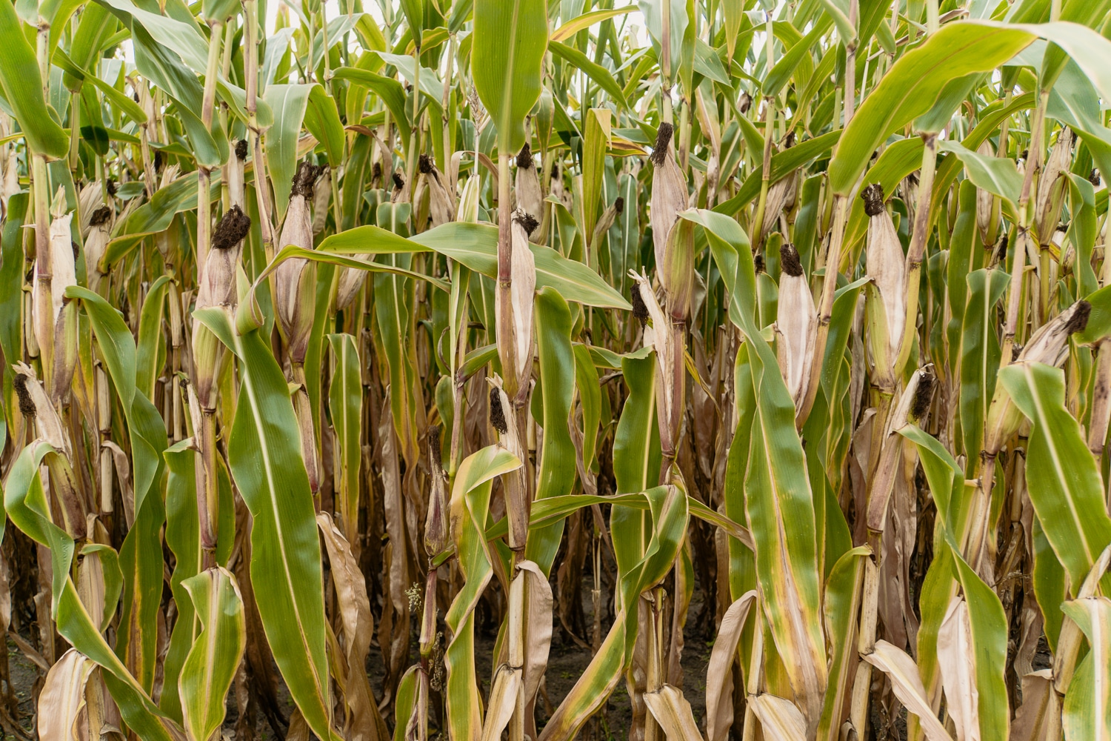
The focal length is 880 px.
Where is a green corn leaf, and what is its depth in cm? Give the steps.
Position in the image: (919, 88)
Endpoints: (830, 164), (999, 26)
Apparent size = √((999 − 830)² + (164 − 26)²) = 218 px
True size ≈ 23.3 cm
Depth = focal length × true size / apparent size = 880 × 23.3 / 218 = 94.1 cm
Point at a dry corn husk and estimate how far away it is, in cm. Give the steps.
Position in the image: (58, 301)
Endpoints: (58, 399), (60, 188)
Apparent size = √((60 − 58)² + (399 − 188)²) = 211 px
True size ≈ 27.9 cm
Depth = focal length × true size / apparent size = 880 × 27.9 / 211 = 116.4 cm
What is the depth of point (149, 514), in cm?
129.1
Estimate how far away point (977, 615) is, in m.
1.092
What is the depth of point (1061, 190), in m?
1.259
